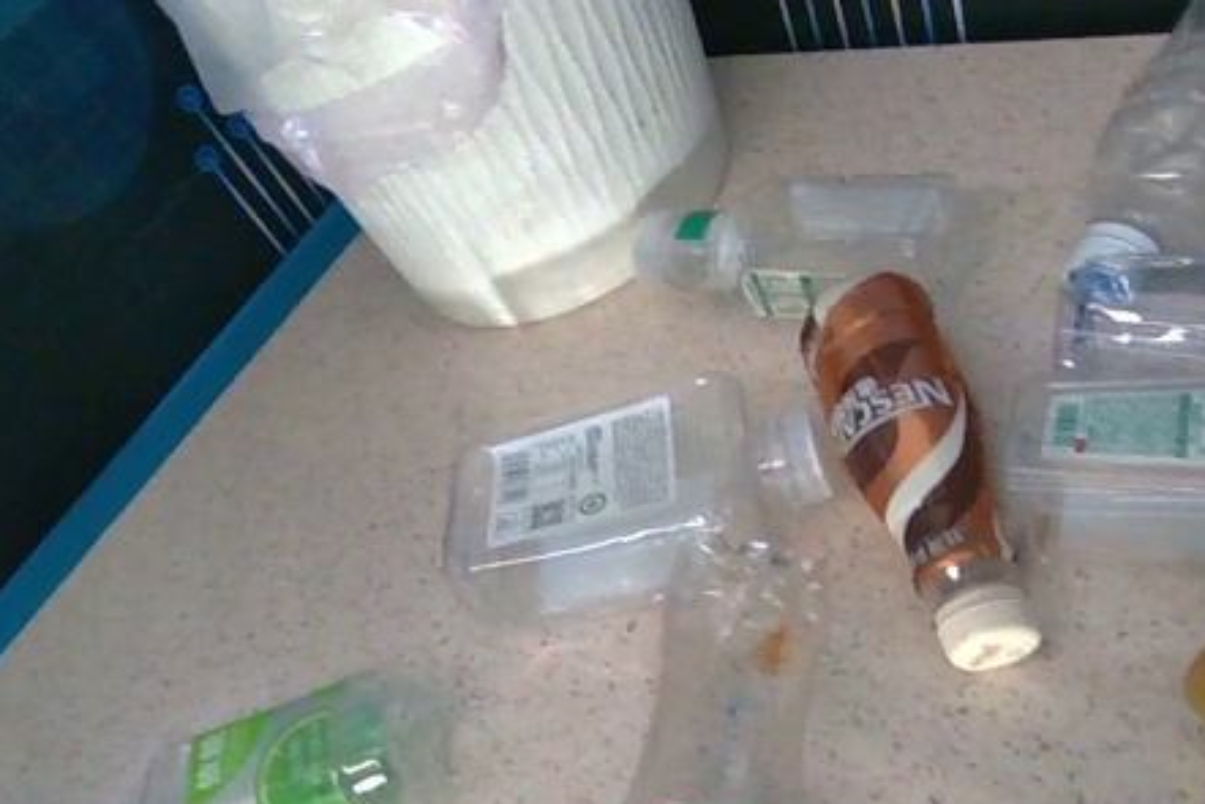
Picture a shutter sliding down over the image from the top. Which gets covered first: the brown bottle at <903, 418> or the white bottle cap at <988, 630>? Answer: the brown bottle
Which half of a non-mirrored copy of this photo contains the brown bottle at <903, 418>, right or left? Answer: right
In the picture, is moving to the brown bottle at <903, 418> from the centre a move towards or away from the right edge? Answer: towards
